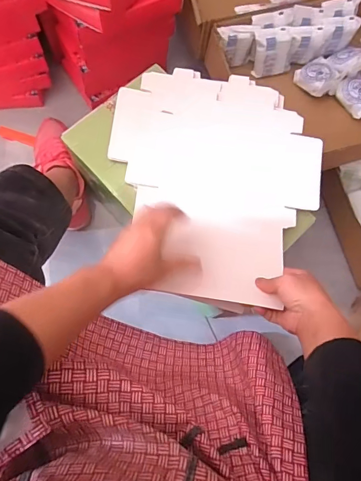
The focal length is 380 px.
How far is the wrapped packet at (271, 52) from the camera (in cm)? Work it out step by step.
Edges: (271, 28), (271, 76)
True size ≈ 9.4 cm
Size in the image = 76 - 28 = 48 px
Distance = focal length · true size / size in the image = 380 · 9.4 / 48 = 74.4 cm
